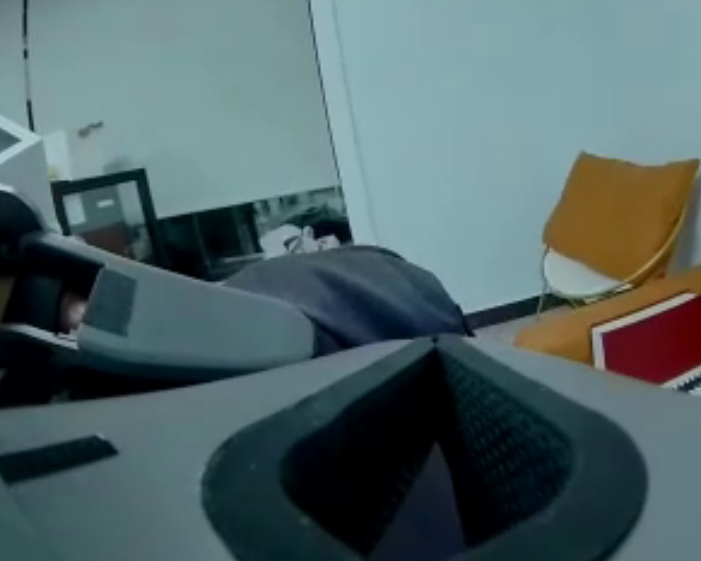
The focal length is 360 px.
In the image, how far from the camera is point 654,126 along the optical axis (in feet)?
2.64

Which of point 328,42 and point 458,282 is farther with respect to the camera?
point 458,282

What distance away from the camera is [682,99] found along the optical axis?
657 mm

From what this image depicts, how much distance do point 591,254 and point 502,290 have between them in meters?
0.70

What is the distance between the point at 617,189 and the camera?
91.4 cm

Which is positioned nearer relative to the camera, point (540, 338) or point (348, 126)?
point (540, 338)

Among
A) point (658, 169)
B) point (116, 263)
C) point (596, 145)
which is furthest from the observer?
point (596, 145)

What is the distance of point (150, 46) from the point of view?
4.978 ft

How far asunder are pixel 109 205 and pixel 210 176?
1.603 ft

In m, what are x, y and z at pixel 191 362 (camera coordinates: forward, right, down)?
(0.123, -0.051, 0.028)

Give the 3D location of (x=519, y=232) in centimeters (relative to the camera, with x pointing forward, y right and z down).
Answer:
(156.7, 77.4, -19.5)

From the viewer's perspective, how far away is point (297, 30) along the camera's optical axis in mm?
1425

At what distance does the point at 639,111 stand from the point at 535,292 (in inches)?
40.84

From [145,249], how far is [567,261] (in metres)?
1.67

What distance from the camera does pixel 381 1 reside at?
121.7 cm

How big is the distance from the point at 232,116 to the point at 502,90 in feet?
4.14

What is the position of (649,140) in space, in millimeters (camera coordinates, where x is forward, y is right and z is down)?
(847, 943, -391)

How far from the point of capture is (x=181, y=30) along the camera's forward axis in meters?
1.47

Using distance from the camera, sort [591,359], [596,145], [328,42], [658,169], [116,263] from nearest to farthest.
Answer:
[116,263] < [591,359] < [658,169] < [596,145] < [328,42]

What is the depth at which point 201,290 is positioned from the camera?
5.19 inches

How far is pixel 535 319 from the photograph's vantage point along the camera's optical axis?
5.609 feet

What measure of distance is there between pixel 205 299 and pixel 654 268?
1.03m

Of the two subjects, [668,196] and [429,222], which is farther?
[429,222]
